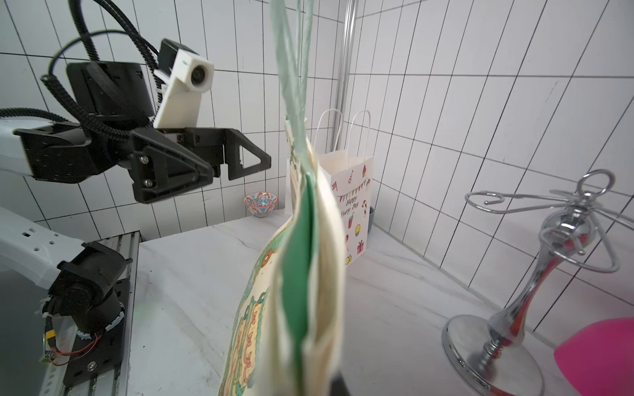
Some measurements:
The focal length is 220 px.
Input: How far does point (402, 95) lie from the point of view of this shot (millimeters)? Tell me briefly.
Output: The range from the camera to point (402, 95) is 649 mm.
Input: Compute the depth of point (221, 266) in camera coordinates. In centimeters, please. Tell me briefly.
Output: In camera coordinates, point (221, 266) has a depth of 57.0 cm.
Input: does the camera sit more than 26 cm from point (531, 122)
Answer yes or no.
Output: Yes
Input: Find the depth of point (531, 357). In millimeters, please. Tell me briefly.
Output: From where the picture was taken, point (531, 357) is about 398 mm away.
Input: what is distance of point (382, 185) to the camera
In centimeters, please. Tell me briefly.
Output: The z-distance from the camera to point (382, 185) is 77.1 cm.
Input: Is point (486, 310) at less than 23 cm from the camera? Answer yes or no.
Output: No
